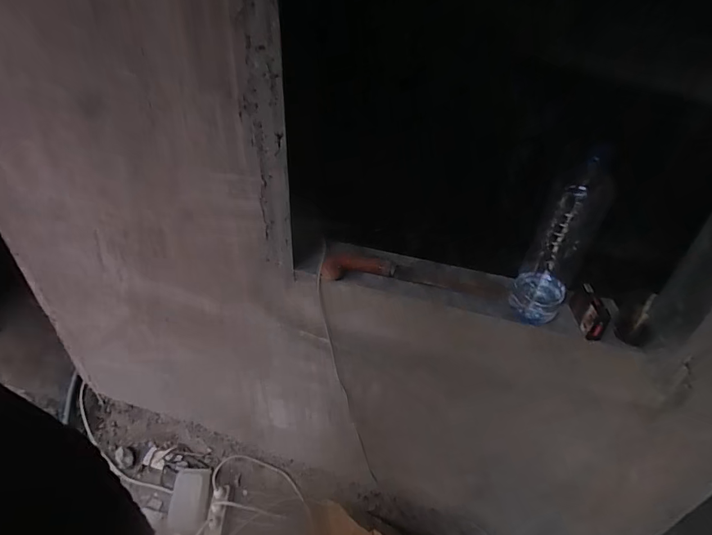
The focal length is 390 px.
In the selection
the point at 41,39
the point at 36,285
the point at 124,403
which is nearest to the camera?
the point at 41,39

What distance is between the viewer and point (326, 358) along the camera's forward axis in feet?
3.081

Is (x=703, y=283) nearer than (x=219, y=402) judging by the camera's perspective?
Yes

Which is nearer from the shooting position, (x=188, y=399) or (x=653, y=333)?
(x=653, y=333)

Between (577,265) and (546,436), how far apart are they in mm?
397

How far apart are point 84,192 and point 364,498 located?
1201 mm

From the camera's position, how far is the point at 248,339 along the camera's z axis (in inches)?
38.97

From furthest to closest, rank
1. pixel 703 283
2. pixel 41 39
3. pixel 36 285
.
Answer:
pixel 36 285 > pixel 41 39 > pixel 703 283

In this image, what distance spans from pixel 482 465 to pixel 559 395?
34.2 cm

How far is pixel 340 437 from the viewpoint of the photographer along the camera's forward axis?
110.9 cm

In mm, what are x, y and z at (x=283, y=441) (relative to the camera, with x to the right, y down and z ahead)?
(-228, 547, 1239)

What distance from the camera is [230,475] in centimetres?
139.0

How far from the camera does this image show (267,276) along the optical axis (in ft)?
2.763

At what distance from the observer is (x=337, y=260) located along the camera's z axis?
2.610 feet

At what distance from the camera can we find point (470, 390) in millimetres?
872

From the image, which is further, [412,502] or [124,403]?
[124,403]

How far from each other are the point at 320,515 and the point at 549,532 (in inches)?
26.96

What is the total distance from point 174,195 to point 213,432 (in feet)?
3.076

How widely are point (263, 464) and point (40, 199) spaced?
106.0cm

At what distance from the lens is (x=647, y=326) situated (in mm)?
680

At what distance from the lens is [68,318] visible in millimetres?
1199

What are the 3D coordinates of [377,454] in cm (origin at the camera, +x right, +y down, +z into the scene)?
(6.1, 52.8, 111.1)

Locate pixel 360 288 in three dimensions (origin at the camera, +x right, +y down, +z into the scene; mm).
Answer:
(9, 42, 797)
